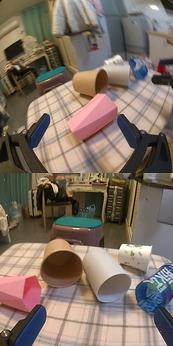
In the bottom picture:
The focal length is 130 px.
How much is the width of the white printed cup @ <135, 255>, in centimeters? Tell me briefly. -> The white printed cup @ <135, 255> has a width of 5.8cm.
How far do you reckon the blue printed cup @ <160, 288> is from the pink faceted cup @ <16, 292>, in centimeters? Use a full sentence. -> In the real scene, the blue printed cup @ <160, 288> and the pink faceted cup @ <16, 292> are separated by 23.5cm, point to point.
Is the white printed cup @ <135, 255> nearer the camera than the blue printed cup @ <160, 288>, or is it the reverse? Use a full sentence. -> Looking at the white printed cup @ <135, 255> and the blue printed cup @ <160, 288>, what sits nearer the lens is the blue printed cup.
Which is farther out, the pink faceted cup @ <16, 292> or the brown paper cup @ <60, 266>? Use a full sentence. -> Ranking the pink faceted cup @ <16, 292> and the brown paper cup @ <60, 266> by depth, the farther comes out as the brown paper cup.
